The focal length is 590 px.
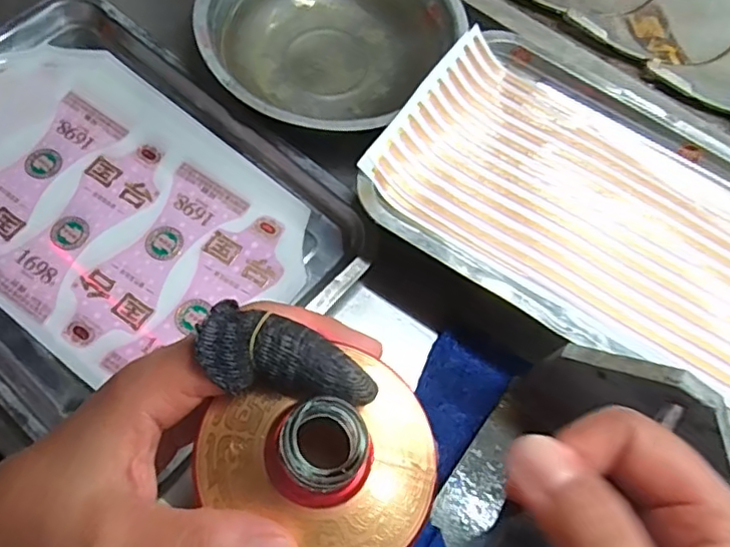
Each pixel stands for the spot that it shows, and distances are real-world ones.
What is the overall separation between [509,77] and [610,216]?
4.79 inches

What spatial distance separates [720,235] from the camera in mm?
422

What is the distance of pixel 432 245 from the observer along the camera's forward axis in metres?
0.364

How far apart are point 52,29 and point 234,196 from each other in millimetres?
214

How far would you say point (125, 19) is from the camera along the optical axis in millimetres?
466

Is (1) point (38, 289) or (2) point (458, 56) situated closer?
(1) point (38, 289)

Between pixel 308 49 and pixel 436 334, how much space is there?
259 millimetres

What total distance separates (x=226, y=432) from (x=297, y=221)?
0.813ft

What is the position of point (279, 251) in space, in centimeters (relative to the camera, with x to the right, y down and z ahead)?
(-6.1, -1.5, 41.4)

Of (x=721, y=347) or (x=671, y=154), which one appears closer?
(x=721, y=347)

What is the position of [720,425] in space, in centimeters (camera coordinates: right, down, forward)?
(16.0, 6.9, 28.5)

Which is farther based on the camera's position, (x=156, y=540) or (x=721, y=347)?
(x=721, y=347)

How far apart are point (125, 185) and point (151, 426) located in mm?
278

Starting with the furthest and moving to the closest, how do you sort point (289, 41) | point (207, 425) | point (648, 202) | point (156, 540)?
point (289, 41) > point (648, 202) > point (207, 425) > point (156, 540)

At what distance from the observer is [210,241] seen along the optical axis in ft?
1.351

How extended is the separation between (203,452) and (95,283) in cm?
24.2

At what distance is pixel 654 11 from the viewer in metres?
0.526

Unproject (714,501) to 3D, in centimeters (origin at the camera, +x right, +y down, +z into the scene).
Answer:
(10.0, 6.6, 18.2)

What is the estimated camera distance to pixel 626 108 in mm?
448

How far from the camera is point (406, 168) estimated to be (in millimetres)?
394

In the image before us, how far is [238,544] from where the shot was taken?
170mm

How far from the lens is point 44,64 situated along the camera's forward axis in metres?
0.457

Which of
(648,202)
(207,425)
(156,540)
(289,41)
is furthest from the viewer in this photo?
(289,41)
